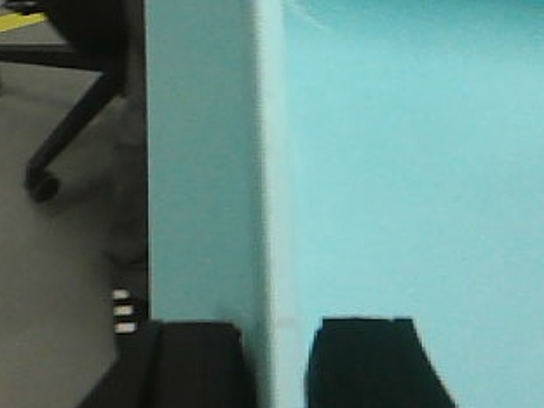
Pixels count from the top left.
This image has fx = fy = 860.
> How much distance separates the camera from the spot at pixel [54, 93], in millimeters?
1804 mm
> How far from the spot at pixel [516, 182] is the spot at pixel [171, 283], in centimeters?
10.5 cm
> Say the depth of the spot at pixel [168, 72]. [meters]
0.180 m
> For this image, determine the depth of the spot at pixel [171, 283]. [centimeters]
16.8 cm
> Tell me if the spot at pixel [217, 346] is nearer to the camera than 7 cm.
No
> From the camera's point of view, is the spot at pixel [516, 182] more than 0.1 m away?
Yes
